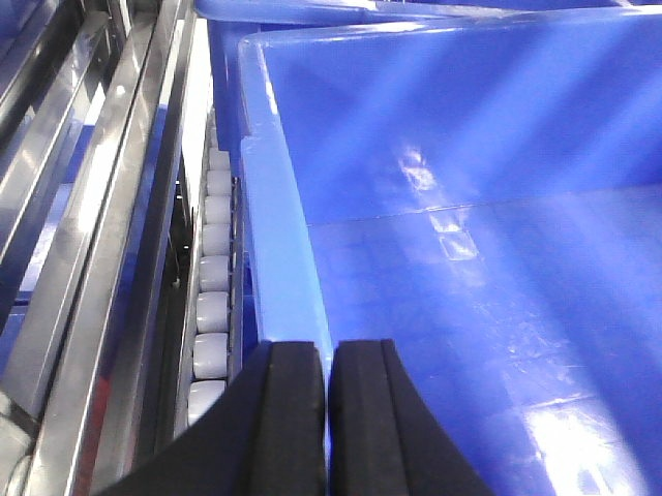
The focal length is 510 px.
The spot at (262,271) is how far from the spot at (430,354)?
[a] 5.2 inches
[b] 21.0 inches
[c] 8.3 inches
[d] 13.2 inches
c
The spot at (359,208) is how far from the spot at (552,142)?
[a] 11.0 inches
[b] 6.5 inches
b
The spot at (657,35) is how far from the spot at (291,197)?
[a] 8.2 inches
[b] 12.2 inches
b
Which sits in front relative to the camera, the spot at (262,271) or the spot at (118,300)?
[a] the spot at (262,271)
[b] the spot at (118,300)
a
